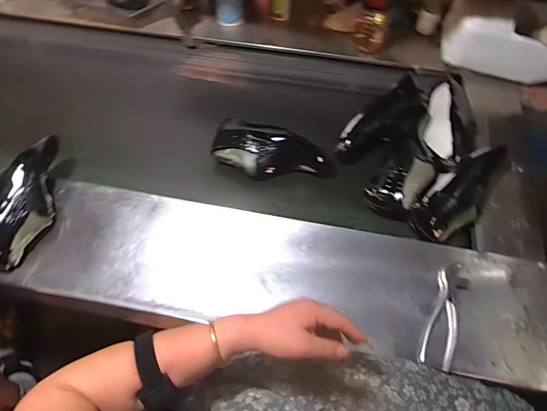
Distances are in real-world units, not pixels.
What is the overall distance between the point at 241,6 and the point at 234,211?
610 millimetres

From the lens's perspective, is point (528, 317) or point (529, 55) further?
point (529, 55)

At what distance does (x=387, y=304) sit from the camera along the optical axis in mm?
680

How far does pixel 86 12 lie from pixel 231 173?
66.4cm

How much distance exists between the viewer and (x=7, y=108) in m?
1.186

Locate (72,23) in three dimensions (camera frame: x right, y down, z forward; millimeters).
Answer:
(-572, -519, 1070)

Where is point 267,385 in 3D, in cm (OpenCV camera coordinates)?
(-0.8, 24.7, 51.7)

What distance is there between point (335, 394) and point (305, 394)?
44 mm

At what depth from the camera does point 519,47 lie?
0.863m

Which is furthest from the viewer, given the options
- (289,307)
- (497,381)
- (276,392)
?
(497,381)

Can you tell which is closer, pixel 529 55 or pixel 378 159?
pixel 378 159

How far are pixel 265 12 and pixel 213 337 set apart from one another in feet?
3.022

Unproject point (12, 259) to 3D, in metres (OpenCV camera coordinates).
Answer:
(-0.470, 0.097, 0.677)

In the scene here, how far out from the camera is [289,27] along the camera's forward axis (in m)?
1.054

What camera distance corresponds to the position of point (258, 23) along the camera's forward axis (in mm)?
1057

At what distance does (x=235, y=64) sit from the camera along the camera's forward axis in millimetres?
1025

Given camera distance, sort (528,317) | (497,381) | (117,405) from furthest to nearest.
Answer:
(528,317)
(497,381)
(117,405)

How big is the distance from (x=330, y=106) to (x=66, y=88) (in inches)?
33.76

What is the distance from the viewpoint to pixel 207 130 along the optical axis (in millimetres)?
848

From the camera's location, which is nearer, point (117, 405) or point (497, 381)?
point (117, 405)

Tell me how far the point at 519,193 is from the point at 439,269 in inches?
10.58

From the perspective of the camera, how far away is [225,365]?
51.5 cm

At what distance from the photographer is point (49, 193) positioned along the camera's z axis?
73.1 centimetres
